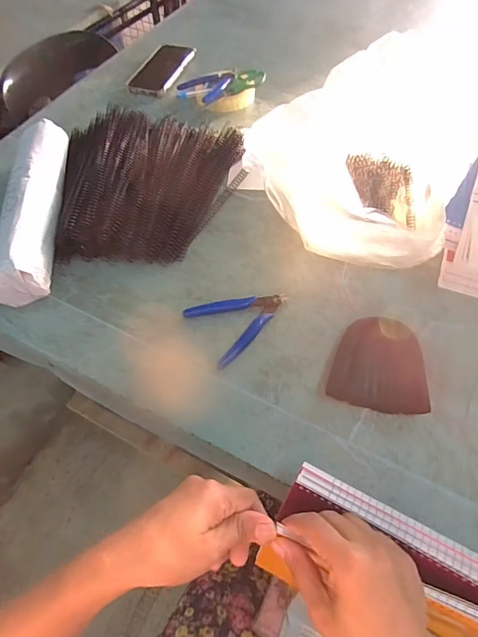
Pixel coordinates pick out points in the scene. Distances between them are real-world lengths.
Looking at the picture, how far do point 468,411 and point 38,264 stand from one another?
51.0 centimetres

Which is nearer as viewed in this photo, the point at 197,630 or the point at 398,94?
the point at 197,630

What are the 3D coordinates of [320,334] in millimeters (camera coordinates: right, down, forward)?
(96, 19, 463)

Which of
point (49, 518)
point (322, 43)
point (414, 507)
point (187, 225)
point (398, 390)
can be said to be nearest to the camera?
point (414, 507)

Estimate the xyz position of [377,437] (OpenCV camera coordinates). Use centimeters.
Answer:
(14.0, 12.0, 39.9)

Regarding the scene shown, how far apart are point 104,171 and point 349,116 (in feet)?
1.20

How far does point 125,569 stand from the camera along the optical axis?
0.26 meters

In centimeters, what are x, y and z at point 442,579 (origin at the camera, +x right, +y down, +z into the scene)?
(15.1, 19.3, 29.4)

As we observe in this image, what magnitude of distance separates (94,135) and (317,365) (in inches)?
19.79

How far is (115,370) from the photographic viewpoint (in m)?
0.45

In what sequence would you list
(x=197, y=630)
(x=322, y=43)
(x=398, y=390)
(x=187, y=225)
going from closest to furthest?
(x=398, y=390) < (x=197, y=630) < (x=187, y=225) < (x=322, y=43)

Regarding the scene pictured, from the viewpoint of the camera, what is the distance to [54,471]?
123.0 centimetres

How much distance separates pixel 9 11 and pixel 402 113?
1365 millimetres

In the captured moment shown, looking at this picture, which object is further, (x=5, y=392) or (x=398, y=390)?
(x=5, y=392)

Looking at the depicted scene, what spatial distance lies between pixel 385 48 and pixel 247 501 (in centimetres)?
59.7

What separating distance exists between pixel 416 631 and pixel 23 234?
0.54m

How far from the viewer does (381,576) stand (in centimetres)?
25.5

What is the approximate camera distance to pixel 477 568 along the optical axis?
0.983 feet

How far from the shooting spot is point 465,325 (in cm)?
46.2

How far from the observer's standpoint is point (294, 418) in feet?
1.34

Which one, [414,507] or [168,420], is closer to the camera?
[414,507]

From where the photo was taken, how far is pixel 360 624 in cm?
24.4

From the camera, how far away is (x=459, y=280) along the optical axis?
0.48 metres
